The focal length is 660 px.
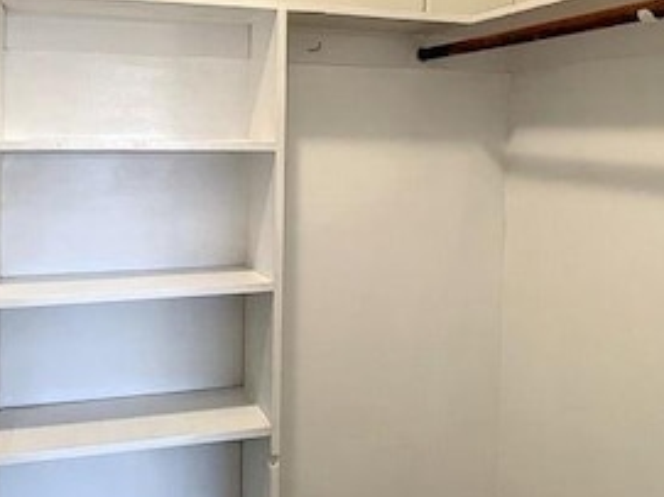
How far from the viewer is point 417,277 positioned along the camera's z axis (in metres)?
2.22

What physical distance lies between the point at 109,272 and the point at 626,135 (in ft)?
4.64

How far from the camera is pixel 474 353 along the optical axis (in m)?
2.35

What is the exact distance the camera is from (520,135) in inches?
85.9

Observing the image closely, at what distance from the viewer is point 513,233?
226 centimetres

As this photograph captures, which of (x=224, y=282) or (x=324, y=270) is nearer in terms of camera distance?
(x=224, y=282)

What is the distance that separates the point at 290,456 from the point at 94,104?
1.22 metres

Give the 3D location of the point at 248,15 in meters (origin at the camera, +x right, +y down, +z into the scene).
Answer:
(-0.23, -0.63, 1.66)

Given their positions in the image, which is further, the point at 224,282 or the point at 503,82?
the point at 503,82

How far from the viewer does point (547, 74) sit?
2048 mm

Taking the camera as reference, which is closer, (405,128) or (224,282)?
(224,282)

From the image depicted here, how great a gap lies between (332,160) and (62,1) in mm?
934

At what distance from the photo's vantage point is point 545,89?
206 cm

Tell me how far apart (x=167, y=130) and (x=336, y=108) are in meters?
0.54

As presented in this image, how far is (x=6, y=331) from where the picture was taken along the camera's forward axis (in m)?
1.70

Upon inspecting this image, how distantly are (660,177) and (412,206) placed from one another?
691 mm

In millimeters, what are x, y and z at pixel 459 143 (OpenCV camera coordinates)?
(396, -360, 2188)

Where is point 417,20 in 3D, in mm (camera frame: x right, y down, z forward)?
(229, -638, 1785)

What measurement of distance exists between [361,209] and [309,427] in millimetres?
689

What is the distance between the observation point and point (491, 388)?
2.40 m

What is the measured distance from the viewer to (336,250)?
2.09 m
